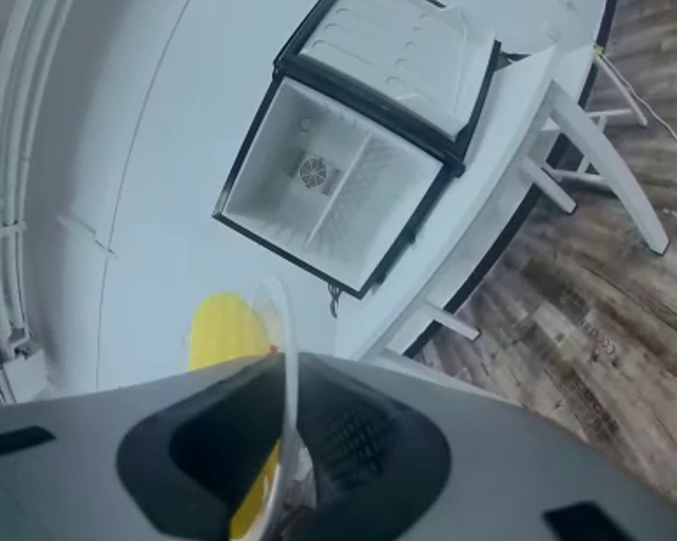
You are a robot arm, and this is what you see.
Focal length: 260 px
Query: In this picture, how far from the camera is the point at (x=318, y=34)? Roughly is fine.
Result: ~0.44m
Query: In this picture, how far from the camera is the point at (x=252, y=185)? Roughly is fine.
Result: ~0.71m
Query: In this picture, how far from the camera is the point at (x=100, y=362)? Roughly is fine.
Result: ~1.91m
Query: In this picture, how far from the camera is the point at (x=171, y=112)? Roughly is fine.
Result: ~1.07m
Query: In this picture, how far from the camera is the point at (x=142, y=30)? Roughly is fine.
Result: ~0.85m
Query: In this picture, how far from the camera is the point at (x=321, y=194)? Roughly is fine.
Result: ~0.80m
